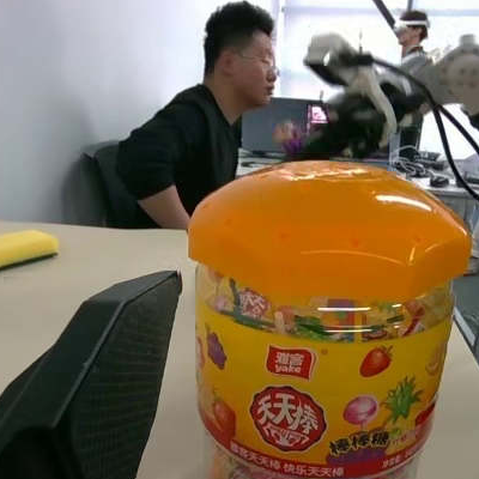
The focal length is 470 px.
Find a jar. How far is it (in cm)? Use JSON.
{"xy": [287, 316], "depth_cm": 19.3}
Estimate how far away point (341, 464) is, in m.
0.215
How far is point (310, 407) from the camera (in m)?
0.204
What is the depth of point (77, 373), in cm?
6.1
